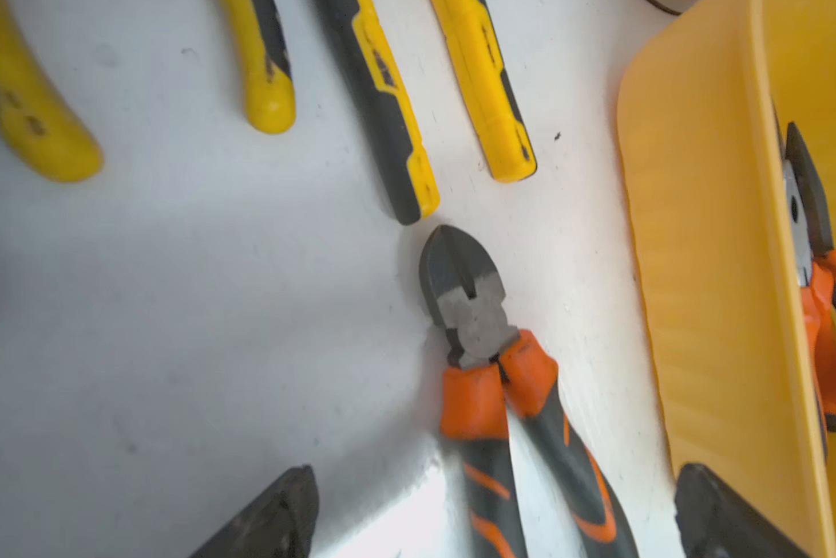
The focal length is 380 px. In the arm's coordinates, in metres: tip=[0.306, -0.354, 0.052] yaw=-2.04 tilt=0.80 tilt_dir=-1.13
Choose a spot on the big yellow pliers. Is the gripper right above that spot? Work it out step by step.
Big yellow pliers: at (22, 118)
Going straight down, the gripper lands at: (423, 437)
Offset right in the picture ≈ -0.090 m
Offset up in the picture ≈ 0.071 m
Picture right, in the arm's axes = (cos(yaw), sin(yaw)) = (cos(-2.04), sin(-2.04)) = (-0.452, -0.892)
Picture up, in the arm's axes = (-sin(yaw), cos(yaw)) = (0.892, -0.452)
Move = offset right × picture right + offset up × picture up = -0.090 × (-0.452, -0.892) + 0.071 × (0.892, -0.452) = (0.104, 0.048) m
New position = tip + move = (0.306, -0.354) + (0.104, 0.048) = (0.410, -0.306) m
Length of the move = √(0.104² + 0.048²) = 0.115 m
Lined up (within 0.02 m)? 0.115 ≥ 0.02, so no
